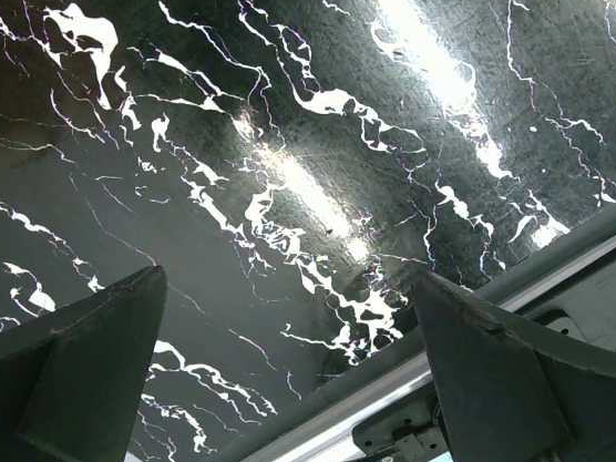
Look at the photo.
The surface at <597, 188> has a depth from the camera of 290mm.
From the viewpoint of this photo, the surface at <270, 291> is 311mm away.
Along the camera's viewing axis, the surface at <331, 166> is 274mm out.
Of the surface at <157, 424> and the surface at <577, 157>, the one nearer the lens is the surface at <577, 157>.
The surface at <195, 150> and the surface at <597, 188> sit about 264mm from each other.
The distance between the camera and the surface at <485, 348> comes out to 97mm.
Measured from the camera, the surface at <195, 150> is 265mm away.
